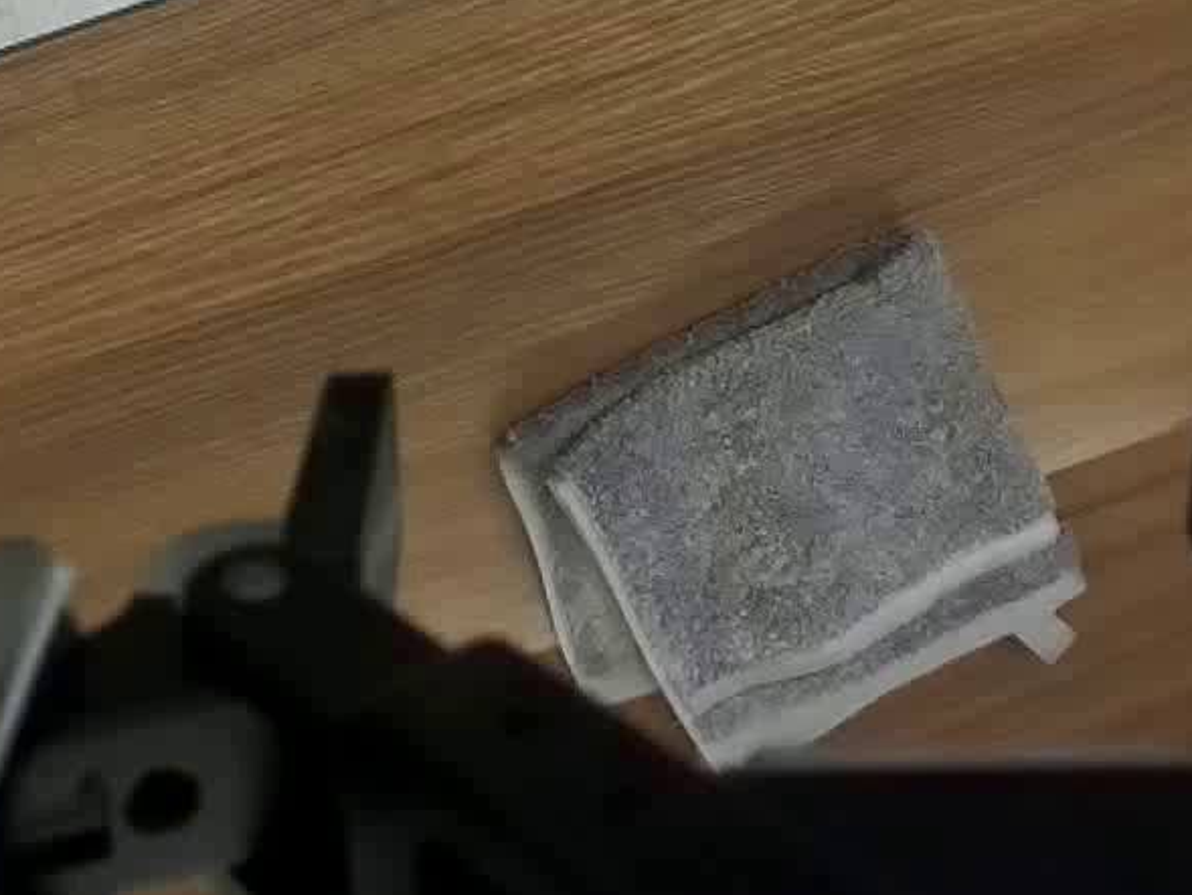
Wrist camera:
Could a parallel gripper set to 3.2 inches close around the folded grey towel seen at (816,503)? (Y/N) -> N
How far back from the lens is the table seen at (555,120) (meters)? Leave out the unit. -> 0.519
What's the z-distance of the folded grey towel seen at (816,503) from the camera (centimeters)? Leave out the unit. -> 57.1
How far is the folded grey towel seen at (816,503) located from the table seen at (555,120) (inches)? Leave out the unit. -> 7.1
